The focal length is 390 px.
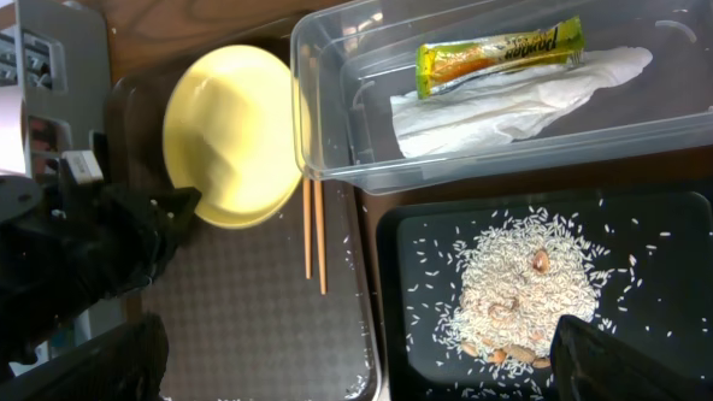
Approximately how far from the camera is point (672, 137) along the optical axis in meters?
0.27

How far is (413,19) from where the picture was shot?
322 millimetres

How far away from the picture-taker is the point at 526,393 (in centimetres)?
33.0

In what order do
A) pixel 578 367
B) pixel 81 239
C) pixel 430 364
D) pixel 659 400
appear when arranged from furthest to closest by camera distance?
pixel 430 364
pixel 81 239
pixel 578 367
pixel 659 400

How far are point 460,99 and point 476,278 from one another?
157 mm

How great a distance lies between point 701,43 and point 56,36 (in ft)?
2.05

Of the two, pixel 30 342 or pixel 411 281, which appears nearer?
pixel 30 342

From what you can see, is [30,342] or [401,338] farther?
[401,338]

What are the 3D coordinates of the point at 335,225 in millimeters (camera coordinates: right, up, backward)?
(-21, -25, -389)

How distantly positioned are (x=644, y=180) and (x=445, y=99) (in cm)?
17.3

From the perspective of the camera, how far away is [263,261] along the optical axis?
0.41m

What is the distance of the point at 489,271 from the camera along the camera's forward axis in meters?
0.34

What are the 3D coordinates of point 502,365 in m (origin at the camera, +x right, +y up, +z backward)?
(0.127, -0.143, -0.336)

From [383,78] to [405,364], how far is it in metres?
0.27

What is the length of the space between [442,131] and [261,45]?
22.8cm

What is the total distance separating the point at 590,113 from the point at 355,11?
206 mm

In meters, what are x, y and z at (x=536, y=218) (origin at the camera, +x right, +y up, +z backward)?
(0.154, -0.016, -0.334)

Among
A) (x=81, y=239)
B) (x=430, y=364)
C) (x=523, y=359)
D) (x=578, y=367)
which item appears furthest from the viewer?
(x=430, y=364)

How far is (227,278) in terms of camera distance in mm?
424

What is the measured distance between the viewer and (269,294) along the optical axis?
0.41m

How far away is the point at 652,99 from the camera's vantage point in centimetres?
30.9

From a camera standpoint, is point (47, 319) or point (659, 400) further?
point (47, 319)

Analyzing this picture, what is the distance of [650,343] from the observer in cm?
30.6
